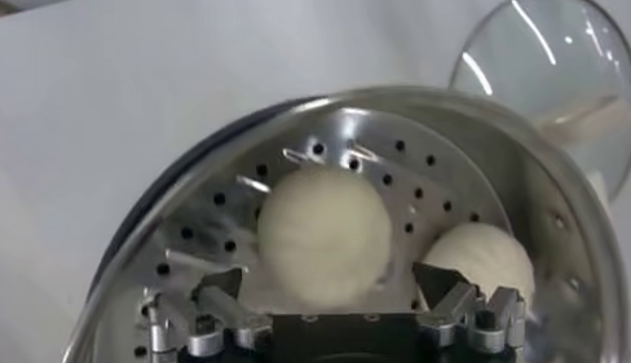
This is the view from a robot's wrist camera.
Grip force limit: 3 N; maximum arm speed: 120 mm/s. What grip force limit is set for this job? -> 3 N
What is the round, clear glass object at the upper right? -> A glass pot lid
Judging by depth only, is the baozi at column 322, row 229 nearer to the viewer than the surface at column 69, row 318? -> Yes.
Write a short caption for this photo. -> A robot gripper reaches over a metal steamer pot holding two round white buns.
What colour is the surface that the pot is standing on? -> White or pale grey
